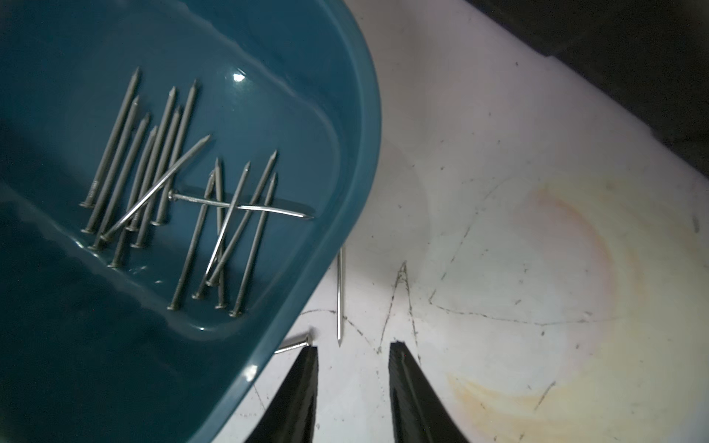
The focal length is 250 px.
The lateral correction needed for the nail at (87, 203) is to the left.
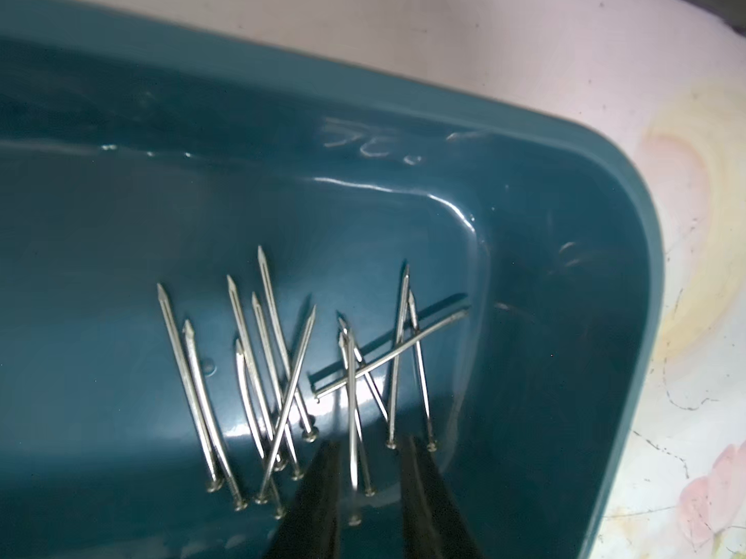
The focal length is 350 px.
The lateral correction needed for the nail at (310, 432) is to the left.
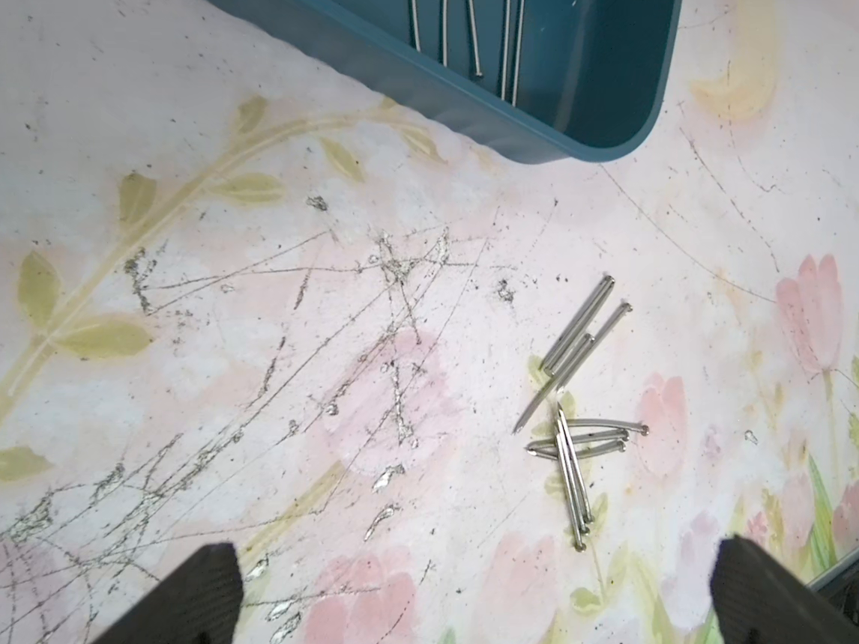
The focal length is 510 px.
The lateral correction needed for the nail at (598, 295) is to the right.
